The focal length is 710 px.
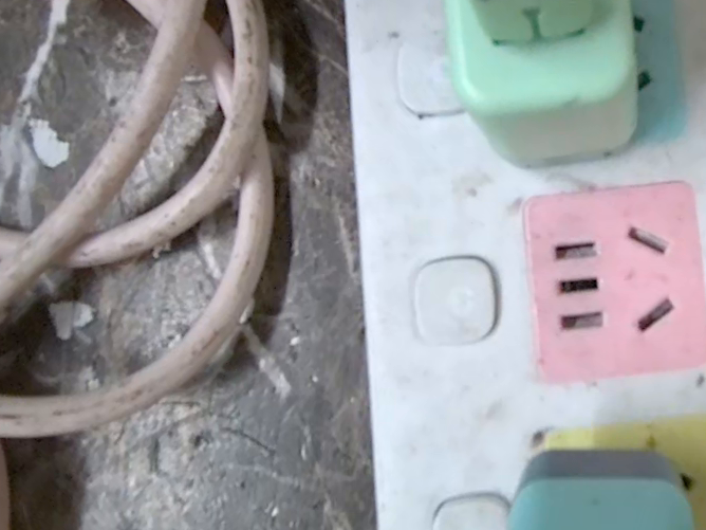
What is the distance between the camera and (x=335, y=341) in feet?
0.587

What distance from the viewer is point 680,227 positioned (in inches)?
4.94

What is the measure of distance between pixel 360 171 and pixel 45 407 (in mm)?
75

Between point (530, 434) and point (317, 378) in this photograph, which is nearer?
point (530, 434)

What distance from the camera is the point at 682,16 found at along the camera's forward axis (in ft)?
0.411

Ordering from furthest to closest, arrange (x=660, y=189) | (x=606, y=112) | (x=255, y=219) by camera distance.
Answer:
(x=255, y=219), (x=660, y=189), (x=606, y=112)

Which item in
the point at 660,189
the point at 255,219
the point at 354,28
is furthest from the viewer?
the point at 255,219

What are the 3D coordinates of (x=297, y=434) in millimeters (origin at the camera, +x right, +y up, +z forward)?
(-10, -35, 181)

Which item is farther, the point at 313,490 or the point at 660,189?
the point at 313,490

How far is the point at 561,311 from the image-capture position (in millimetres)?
133

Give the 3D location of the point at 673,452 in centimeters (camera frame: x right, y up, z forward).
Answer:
(5.9, -3.3, 12.6)

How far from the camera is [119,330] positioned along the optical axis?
0.195 metres

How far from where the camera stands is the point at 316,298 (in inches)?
7.11

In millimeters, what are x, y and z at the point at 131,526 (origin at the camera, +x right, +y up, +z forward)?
(-45, -54, 193)

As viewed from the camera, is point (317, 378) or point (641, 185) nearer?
point (641, 185)

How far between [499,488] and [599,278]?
41 mm

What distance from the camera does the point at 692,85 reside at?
0.125 meters

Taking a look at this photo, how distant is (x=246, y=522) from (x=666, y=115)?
0.127 metres

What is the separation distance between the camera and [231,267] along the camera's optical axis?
0.580ft

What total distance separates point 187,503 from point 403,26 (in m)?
0.113

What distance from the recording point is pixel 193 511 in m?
0.188

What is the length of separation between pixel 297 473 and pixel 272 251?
0.048 meters

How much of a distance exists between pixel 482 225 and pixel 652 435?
0.162 ft
